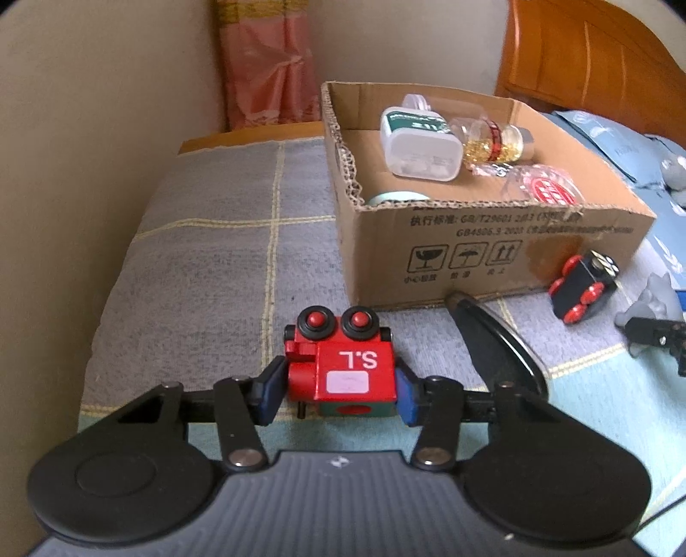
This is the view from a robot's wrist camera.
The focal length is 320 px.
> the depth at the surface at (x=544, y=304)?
about 19.5 cm
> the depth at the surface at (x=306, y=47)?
about 65.3 cm
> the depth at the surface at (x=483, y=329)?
about 15.3 cm
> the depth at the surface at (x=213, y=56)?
about 58.7 cm
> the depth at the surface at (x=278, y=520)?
about 4.3 cm
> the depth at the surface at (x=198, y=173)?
about 28.9 cm
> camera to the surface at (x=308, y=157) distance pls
about 30.7 cm
